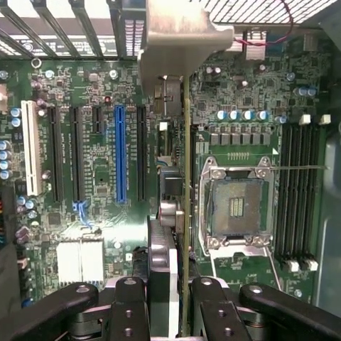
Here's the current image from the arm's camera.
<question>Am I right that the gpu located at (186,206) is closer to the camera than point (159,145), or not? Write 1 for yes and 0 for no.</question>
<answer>1</answer>
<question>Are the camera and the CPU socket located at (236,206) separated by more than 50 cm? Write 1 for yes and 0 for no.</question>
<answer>0</answer>
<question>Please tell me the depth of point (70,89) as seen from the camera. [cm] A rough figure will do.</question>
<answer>I'd say 25 cm.</answer>
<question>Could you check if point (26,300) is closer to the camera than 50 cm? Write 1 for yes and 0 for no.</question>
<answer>1</answer>
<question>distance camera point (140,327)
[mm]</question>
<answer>76 mm from the camera.</answer>
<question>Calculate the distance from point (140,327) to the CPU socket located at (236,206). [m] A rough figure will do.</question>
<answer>About 0.23 m, straight-line.</answer>
